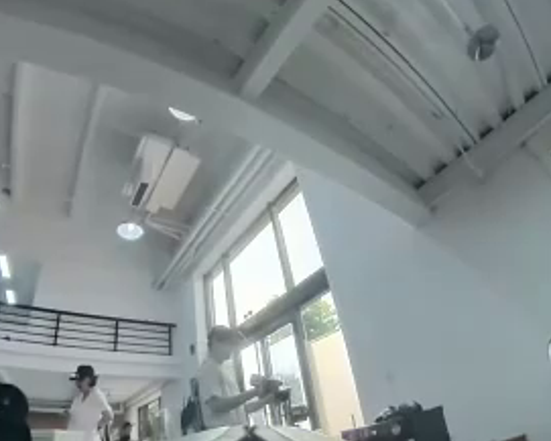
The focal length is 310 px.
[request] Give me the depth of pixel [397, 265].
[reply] roughly 2.98 metres
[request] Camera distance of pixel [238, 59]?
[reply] roughly 1.72 metres
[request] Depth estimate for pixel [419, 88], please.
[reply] roughly 2.04 metres
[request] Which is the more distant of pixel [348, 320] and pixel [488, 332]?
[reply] pixel [348, 320]
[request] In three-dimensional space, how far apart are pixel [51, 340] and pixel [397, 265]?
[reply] roughly 6.68 metres
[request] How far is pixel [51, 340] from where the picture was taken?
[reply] roughly 5.21 metres
